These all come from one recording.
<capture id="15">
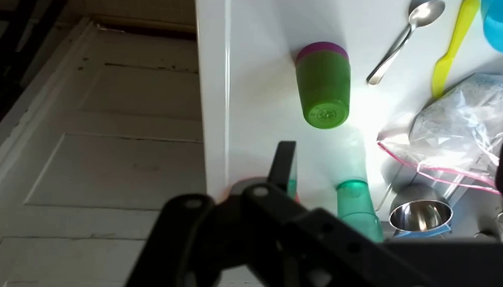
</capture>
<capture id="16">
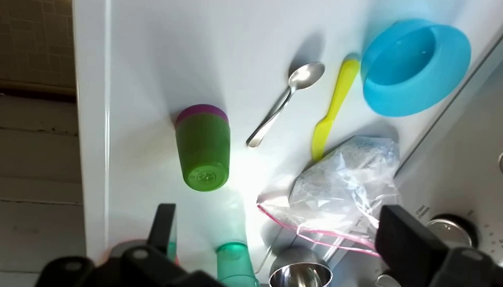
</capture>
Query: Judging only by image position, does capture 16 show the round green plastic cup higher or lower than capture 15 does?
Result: Lower.
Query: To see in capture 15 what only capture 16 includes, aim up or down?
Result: Up.
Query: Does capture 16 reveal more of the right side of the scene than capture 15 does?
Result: Yes.
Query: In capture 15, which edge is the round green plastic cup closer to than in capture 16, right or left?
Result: Right.
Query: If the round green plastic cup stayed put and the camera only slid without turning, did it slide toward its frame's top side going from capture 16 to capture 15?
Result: No.
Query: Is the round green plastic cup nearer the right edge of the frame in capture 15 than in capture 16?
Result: Yes.
